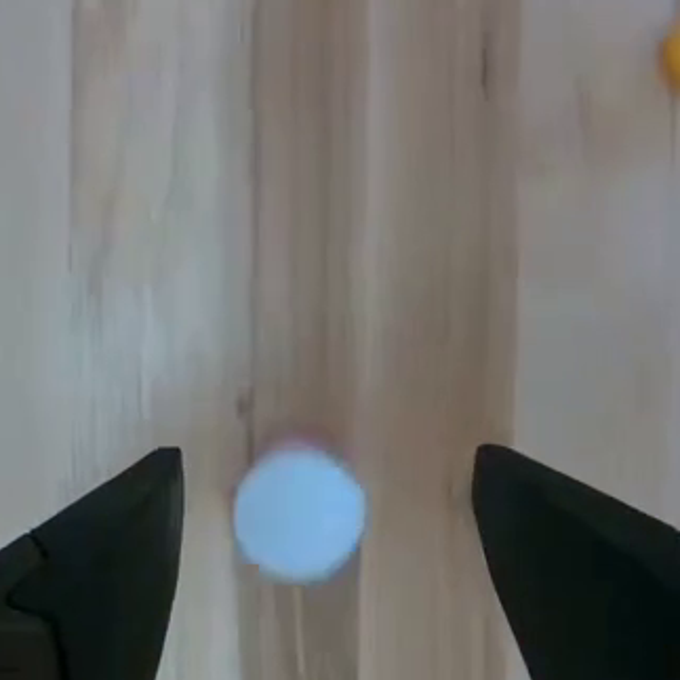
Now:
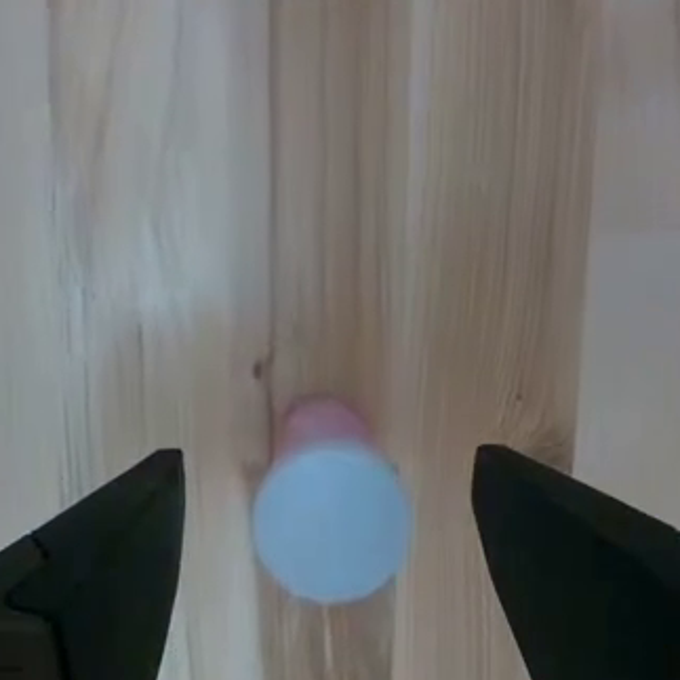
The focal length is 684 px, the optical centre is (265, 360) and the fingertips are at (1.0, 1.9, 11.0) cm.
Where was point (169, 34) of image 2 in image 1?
[170, 127]
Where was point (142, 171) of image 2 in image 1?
[145, 238]
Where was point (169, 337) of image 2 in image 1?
[164, 378]
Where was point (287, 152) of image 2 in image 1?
[267, 224]
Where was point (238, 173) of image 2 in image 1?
[226, 241]
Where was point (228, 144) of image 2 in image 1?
[218, 217]
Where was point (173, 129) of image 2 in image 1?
[172, 204]
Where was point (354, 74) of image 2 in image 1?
[322, 162]
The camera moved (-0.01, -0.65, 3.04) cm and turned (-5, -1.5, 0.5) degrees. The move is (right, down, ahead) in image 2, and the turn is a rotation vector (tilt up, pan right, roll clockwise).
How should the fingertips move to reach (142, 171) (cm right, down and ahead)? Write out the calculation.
In image 1: (145, 238)
Lens distortion: small
Corrected for the turn = (145, 238) rotated by (5, 1.5, -0.5) degrees = (160, 177)
Shift in x = 160 − 142 = 18 px
Pixels from centre = 160 − 265 = -105 px
Depth = (focal length × move right − pixels from centre × move ahead) / shift = (684 × (-0.01) − (-105) × 3.04) / 18 = (-6.84 − (-319.2)) / 18 = 312.36 / 18 = 17.4 cm
Right of the camera = (x − centre x) × depth / focal length = (142 − 265) × 17.4 / 684 = -3.1 cm
Down from the camera = (y − centre y) × depth / focal length = (171 − 360) × 17.4 / 684 = -4.8 cm
Offset = (right, down, depth) − fingertips = (-3.1, -4.8, 17.4) − (1.0, 1.9, 11.0) = (-4.1, -6.7, 6.4) cm
If I closed now, would that point be between the fingertips? no
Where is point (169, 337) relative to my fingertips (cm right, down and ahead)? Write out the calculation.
In image 1: (164, 378)
Lens distortion: small
Corrected for the turn = (164, 378) rotated by (5, 1.5, -0.5) degrees = (182, 319)
Shift in y = 319 − 337 = -18 px
Pixels from centre = 319 − 360 = -41 px
Depth = (focal length × move down − pixels from centre × move ahead) / shift = (684 × (-0.65) − (-41) × 3.04) / (-18) = (-444.6 − (-124.64)) / (-18) = -319.96 / (-18) = 17.8 cm
Right of the camera = (x − centre x) × depth / focal length = (169 − 265) × 17.8 / 684 = -2.5 cm
Down from the camera = (y − centre y) × depth / focal length = (337 − 360) × 17.8 / 684 = -0.6 cm
Offset = (right, down, depth) − fingertips = (-2.5, -0.6, 17.8) − (1.0, 1.9, 11.0) = (-3.5, -2.5, 6.8) cm
If I closed now, would that point be between the fingertips? no
